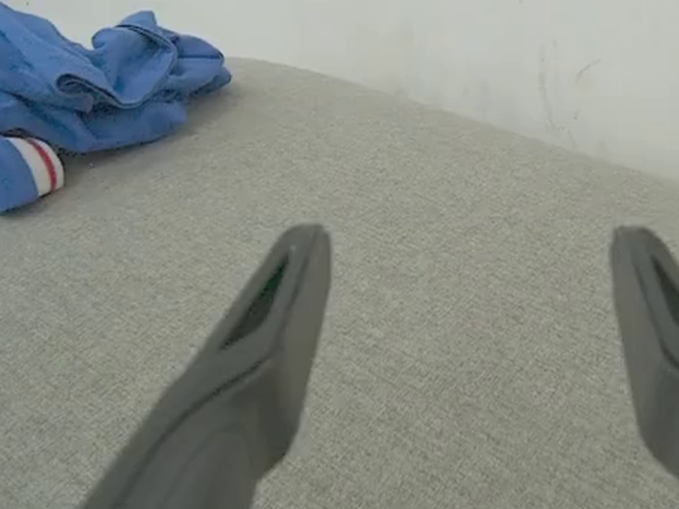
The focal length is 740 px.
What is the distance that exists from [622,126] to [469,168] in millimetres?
202

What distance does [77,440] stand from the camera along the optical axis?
10.70 inches

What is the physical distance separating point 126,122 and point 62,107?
1.32 inches

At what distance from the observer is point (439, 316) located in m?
0.299

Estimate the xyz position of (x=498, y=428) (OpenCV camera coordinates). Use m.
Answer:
(0.052, 0.057, 0.250)

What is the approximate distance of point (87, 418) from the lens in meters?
0.279

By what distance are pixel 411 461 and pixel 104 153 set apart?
287 mm

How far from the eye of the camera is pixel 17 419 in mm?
285

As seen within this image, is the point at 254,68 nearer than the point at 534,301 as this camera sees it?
No

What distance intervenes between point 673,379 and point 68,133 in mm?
394

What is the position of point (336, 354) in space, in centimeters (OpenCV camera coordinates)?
(-0.1, 3.6, 28.7)

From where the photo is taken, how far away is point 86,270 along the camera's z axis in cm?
35.1

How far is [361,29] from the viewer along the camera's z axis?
685 mm

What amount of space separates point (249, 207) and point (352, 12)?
36.6 cm

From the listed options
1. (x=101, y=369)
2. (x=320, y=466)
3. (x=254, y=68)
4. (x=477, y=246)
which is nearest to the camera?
(x=320, y=466)

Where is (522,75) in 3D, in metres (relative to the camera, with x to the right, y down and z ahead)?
(0.147, -0.146, 0.587)

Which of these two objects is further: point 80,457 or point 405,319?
point 405,319

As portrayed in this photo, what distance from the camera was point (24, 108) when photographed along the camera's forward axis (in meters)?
0.410

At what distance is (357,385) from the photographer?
273mm

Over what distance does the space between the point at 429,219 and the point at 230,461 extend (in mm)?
286

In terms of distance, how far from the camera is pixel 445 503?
0.231 m

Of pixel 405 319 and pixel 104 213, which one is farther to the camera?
pixel 104 213

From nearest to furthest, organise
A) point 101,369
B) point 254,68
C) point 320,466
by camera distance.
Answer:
point 320,466, point 101,369, point 254,68
